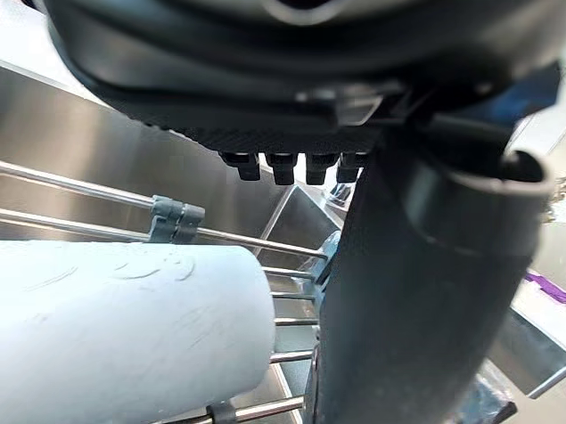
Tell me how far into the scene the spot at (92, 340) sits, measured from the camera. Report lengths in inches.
3.4 in
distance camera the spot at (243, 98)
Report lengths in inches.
1.9 in
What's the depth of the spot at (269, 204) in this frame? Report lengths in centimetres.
41.8 cm
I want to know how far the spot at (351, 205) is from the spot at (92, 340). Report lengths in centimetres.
9.1 cm
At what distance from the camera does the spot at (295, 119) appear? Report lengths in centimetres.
5.1 cm
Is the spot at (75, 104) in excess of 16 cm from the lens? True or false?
true
